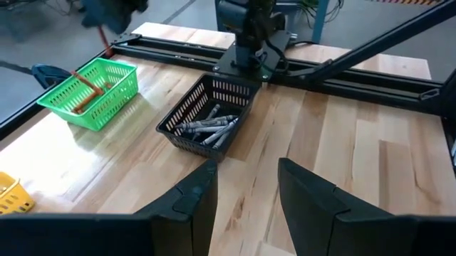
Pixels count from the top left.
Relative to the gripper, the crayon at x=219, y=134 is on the left.
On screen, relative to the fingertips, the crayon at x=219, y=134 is higher.
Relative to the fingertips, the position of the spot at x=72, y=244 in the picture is lower.
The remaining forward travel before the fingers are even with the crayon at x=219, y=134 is 26cm.
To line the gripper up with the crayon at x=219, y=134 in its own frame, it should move 3cm to the left and 8cm down.
